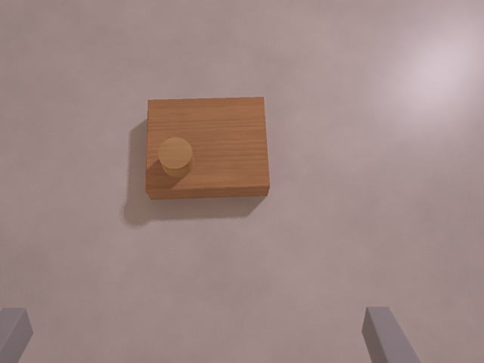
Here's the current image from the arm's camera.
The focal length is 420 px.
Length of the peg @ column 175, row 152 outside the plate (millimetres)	14
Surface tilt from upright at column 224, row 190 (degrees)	2
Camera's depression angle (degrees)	71
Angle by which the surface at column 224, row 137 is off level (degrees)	0
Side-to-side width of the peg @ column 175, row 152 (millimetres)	18
